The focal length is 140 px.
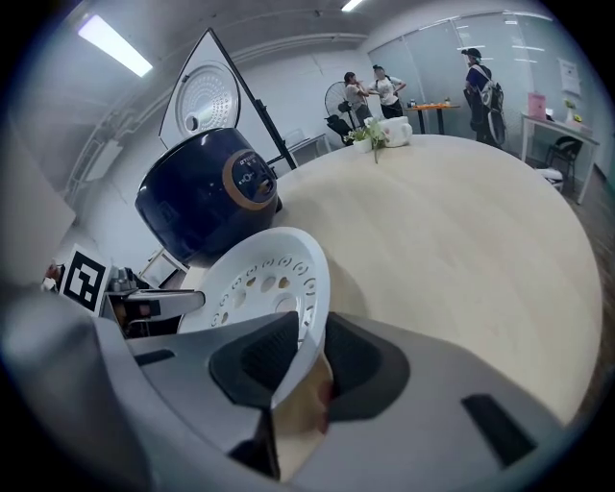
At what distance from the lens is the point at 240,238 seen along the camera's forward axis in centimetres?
23.4

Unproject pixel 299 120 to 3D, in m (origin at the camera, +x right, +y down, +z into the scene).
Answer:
(-0.289, -2.428, 2.369)

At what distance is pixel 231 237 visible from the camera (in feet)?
0.722

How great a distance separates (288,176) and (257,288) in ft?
2.049

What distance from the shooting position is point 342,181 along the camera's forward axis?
337mm

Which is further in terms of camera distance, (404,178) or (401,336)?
(404,178)

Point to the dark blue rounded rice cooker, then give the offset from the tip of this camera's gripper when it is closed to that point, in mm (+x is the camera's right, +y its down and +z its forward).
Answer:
(193, 206), offset (-165, -105, 63)

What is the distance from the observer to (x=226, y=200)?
19.3 cm

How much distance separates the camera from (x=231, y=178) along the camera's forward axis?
0.191m

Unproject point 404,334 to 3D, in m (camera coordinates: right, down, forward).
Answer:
(0.050, 0.051, 0.064)

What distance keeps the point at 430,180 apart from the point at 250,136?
3.081 metres

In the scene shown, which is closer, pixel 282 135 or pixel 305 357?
pixel 305 357

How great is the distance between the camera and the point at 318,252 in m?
0.129

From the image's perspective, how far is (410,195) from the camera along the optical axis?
7.69 inches

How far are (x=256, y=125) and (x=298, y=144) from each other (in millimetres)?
911

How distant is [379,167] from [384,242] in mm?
256

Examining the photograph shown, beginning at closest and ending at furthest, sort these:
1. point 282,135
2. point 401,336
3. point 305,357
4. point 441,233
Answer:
point 401,336 < point 305,357 < point 441,233 < point 282,135

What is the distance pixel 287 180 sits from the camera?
0.603 m
